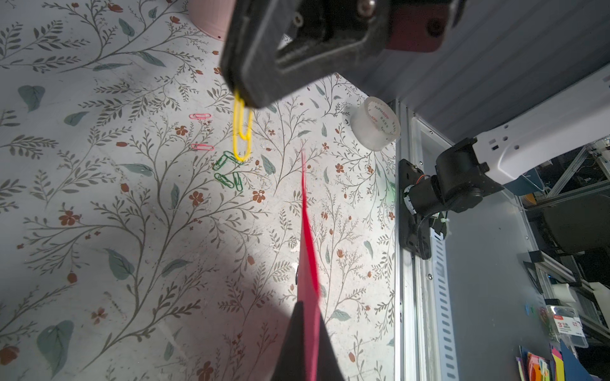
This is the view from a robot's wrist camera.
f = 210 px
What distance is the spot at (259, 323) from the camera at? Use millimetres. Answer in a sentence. From the viewpoint of this photo, the spot at (259, 323) is 234 millimetres away.
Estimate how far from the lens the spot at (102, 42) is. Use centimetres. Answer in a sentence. The distance from the camera to the spot at (102, 42) is 27.6 centimetres.
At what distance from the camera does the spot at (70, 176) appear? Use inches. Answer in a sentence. From the lens, the spot at (70, 176) is about 8.2 inches away.
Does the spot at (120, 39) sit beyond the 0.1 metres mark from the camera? Yep.
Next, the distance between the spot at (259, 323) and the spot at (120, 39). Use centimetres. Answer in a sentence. distance from the spot at (259, 323) to the spot at (120, 39) is roughly 38.7 centimetres
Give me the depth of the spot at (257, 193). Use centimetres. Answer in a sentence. In camera coordinates, the spot at (257, 193) has a depth of 29.4 centimetres.
